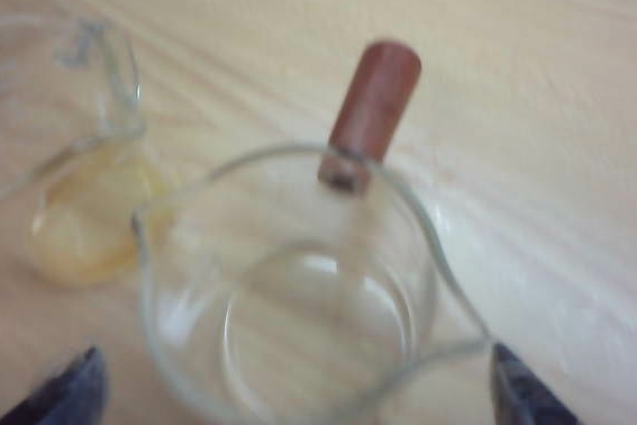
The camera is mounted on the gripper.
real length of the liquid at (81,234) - 0.05 m
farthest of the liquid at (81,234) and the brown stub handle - the liquid
